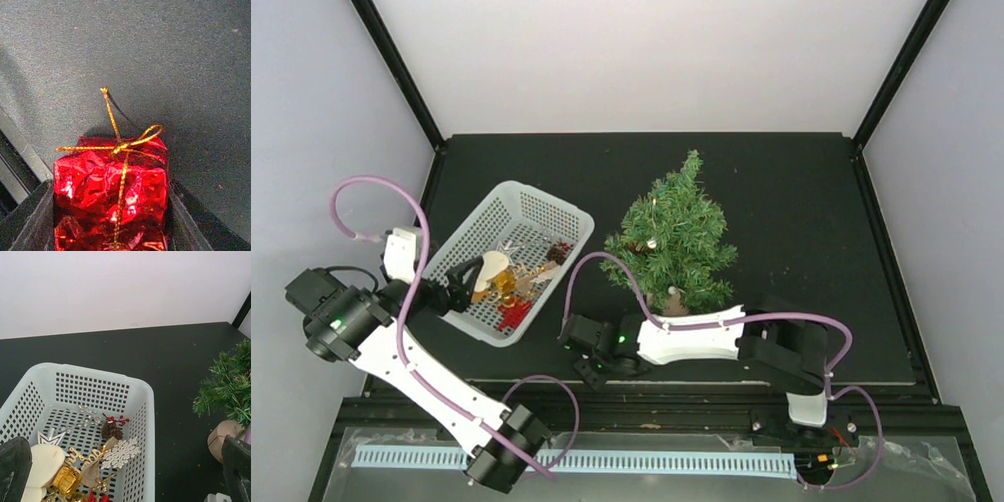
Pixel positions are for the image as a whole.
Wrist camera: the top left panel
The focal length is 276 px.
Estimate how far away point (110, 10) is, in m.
0.105
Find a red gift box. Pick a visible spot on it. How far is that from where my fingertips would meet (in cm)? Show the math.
Where the fingertips would meet: at (110, 193), depth ~ 9.6 cm
Red gift box: at (111, 199), depth ~ 7.9 cm
Ahead = object depth - fingertip depth = 7.9 - 9.6 = -1.7 cm
Right of the fingertips ~ 0.0 cm
Down from the fingertips ~ -0.4 cm
Straight-line distance = sqrt(ahead**2 + right**2 + down**2) = sqrt((-1.7)**2 + 0.0**2 + (-0.4)**2) = 1.7 cm
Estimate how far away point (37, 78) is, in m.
0.113
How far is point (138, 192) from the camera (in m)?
0.078
